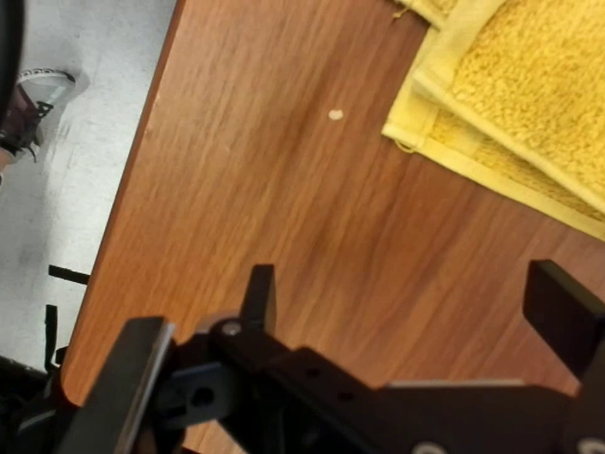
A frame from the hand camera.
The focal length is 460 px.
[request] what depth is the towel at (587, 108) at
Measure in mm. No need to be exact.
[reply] 177
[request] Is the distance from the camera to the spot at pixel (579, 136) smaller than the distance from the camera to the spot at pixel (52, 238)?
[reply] Yes
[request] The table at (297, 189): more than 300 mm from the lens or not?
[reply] No
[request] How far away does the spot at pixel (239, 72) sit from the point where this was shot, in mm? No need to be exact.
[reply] 190
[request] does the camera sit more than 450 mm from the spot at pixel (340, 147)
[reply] No
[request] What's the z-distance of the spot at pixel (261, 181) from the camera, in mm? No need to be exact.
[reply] 202
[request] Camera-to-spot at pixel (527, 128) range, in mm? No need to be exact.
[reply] 179
